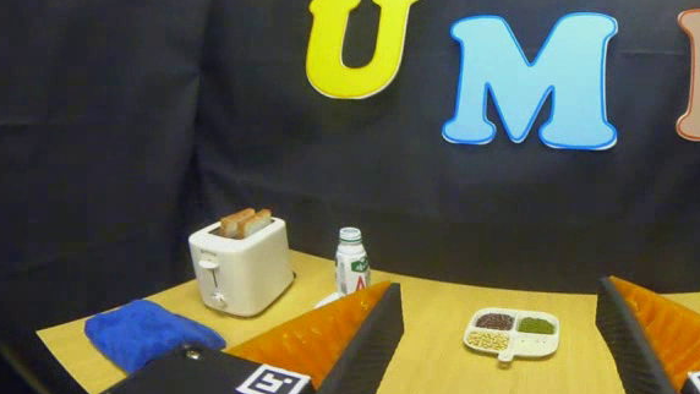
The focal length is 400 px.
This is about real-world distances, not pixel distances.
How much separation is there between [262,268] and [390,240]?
0.927 feet

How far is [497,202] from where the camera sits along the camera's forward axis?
677 millimetres

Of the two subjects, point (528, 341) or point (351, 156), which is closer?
point (528, 341)

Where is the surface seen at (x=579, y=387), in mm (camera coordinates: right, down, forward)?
(267, 325, 421)

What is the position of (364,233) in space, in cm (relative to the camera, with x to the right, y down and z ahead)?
(2.6, 8.6, 83.8)

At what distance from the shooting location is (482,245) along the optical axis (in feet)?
2.337

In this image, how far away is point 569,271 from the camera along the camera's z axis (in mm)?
642

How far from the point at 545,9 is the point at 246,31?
0.725 metres

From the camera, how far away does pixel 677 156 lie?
491 millimetres

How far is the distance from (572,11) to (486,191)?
407mm

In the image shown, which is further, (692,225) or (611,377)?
(692,225)

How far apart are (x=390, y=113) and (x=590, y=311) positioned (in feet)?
1.893

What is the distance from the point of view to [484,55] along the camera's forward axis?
2.047 feet

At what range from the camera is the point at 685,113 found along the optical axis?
1.523ft

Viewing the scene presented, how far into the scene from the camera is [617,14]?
1.578 feet

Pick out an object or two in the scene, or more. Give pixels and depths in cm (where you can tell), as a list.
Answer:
- small bottle (351, 261): 60.0 cm
- white toaster (240, 266): 61.1 cm
- small white dish (512, 332): 56.8 cm
- blue cloth (145, 332)

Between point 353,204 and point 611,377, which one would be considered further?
point 353,204

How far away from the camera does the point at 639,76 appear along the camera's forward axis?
49.2 centimetres
